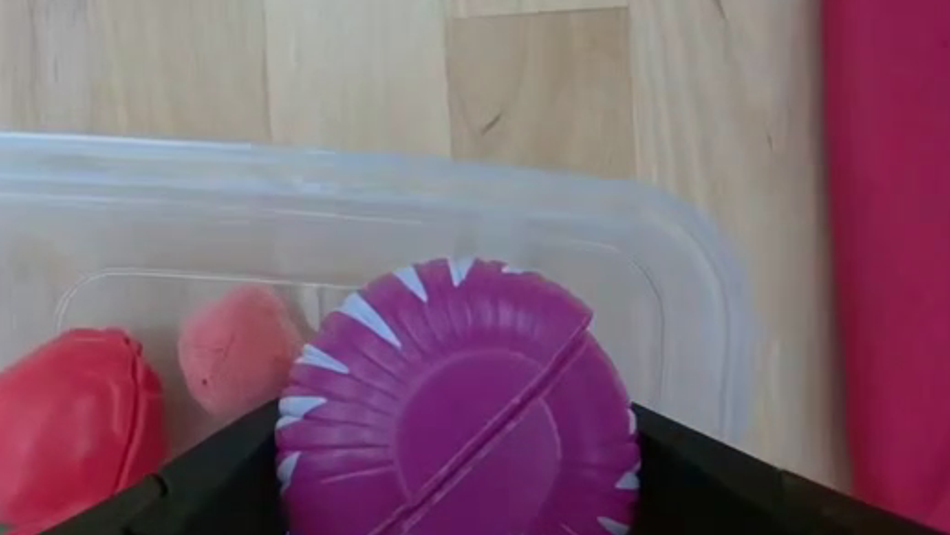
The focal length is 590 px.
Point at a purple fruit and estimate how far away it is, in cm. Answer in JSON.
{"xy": [451, 446], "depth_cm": 7.8}
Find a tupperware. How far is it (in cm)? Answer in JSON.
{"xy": [685, 303], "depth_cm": 15.5}
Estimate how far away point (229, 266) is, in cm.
15.3
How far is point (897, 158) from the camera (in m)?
0.150
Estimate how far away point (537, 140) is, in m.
0.154
